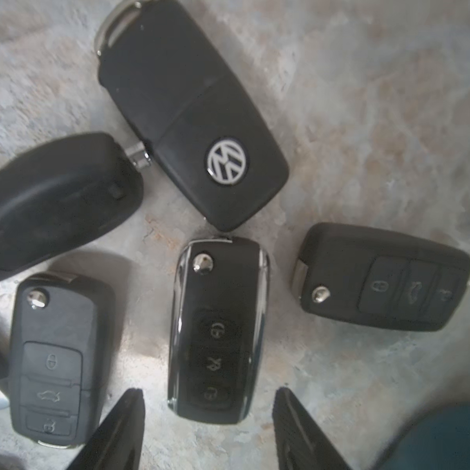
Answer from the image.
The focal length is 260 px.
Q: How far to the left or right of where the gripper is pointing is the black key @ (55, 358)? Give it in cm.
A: 5.4 centimeters to the left
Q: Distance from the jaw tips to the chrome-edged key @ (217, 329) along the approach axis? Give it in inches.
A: roughly 0.4 inches
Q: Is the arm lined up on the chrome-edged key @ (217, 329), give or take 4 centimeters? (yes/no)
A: yes
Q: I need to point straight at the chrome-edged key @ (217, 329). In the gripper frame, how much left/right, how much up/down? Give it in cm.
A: 0.3 centimeters to the right; 2.2 centimeters up
